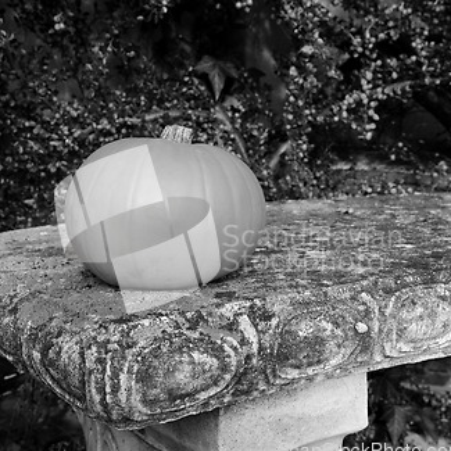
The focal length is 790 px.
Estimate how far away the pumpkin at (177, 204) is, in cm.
93.9
